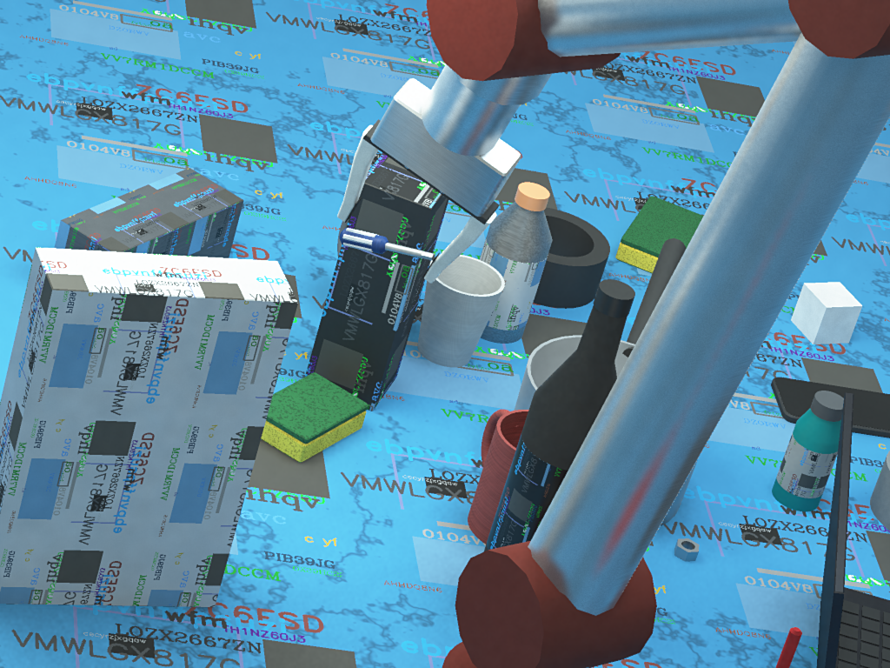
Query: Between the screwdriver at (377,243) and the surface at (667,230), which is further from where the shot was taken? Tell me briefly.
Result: The surface at (667,230).
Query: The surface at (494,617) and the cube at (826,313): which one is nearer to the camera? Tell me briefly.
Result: It looks like the surface at (494,617) is nearer.
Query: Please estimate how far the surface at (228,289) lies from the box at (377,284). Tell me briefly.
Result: ~42 centimeters
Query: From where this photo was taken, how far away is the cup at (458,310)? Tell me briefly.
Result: It's 320 centimeters away.
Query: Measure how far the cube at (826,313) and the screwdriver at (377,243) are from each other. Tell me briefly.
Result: The distance is about 73 centimeters.
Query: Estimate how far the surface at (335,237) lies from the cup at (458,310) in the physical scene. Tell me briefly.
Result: Close to 24 centimeters.
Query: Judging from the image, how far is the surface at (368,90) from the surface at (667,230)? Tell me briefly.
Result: Estimated: 37 centimeters.
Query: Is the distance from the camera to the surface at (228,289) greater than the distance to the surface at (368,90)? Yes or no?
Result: no
